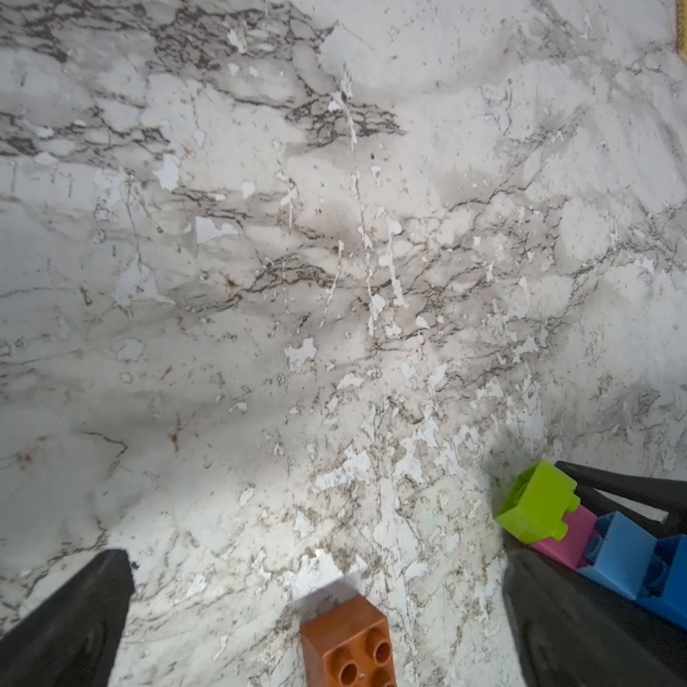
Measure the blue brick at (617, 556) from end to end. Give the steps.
True size ~ 3.2 cm
Edge pixels: (606, 586), (632, 521)
Apparent size = sqrt((632 - 606)**2 + (586 - 521)**2) = 70 px
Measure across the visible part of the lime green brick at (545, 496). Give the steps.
True size ~ 4.0 cm
Edge pixels: (521, 541), (560, 471)
Apparent size = sqrt((560 - 521)**2 + (541 - 471)**2) = 80 px
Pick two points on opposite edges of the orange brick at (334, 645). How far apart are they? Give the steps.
True size ~ 3.5 cm
Edge pixels: (303, 649), (390, 639)
Apparent size = sqrt((390 - 303)**2 + (649 - 639)**2) = 88 px
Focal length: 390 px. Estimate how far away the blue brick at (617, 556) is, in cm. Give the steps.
Depth = focal length * true size / apparent size = 390 * 3.2 / 70 = 17.8 cm
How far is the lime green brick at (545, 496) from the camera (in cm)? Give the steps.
Depth = focal length * true size / apparent size = 390 * 4.0 / 80 = 19.5 cm
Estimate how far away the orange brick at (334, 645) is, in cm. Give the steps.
Depth = focal length * true size / apparent size = 390 * 3.5 / 88 = 15.5 cm
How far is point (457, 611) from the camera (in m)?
0.204
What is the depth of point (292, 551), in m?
0.163
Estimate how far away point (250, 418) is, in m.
0.157
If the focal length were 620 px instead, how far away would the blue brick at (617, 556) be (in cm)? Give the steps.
Depth = focal length * true size / apparent size = 620 * 3.2 / 70 = 28.3 cm
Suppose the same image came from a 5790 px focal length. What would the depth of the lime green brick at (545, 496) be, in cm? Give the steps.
Depth = focal length * true size / apparent size = 5790 * 4.0 / 80 = 289.5 cm
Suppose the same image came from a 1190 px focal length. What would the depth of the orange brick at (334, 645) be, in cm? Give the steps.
Depth = focal length * true size / apparent size = 1190 * 3.5 / 88 = 47.3 cm
